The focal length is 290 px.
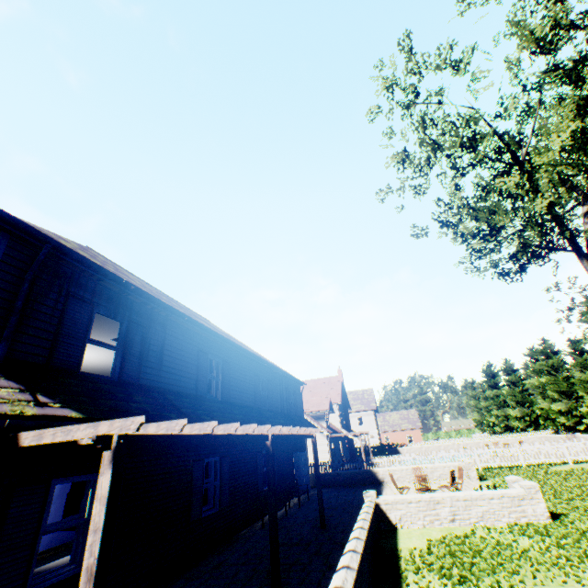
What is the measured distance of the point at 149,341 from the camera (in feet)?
27.8

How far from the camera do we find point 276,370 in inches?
703

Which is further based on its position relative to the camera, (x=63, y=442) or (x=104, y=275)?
(x=104, y=275)

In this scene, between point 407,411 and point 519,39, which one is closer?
point 519,39

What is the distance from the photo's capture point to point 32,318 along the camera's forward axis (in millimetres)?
5664

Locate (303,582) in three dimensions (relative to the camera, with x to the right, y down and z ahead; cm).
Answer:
(21, 638, 649)

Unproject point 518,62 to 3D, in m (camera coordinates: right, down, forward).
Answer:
(10.21, -10.51, 13.37)

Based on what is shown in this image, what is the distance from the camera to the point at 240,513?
11.1m

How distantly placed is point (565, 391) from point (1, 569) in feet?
160

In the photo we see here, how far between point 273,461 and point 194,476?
11.5 feet

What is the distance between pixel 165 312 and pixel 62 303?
3105mm

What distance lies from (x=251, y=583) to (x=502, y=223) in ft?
46.0

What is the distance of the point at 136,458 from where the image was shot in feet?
23.8

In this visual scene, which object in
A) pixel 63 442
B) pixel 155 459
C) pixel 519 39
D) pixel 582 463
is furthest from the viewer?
pixel 582 463

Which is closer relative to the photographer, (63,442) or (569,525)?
(63,442)

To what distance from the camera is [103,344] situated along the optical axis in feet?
23.1

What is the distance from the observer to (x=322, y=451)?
27.6 meters

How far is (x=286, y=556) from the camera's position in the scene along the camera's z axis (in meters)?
8.12

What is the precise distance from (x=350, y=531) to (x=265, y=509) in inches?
143

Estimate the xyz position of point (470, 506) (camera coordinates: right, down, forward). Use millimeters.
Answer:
(5696, 6850, 9469)

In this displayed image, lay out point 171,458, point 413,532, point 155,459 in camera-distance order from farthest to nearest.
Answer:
point 413,532 > point 171,458 > point 155,459

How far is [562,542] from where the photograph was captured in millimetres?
7398

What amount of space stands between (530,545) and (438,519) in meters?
2.73
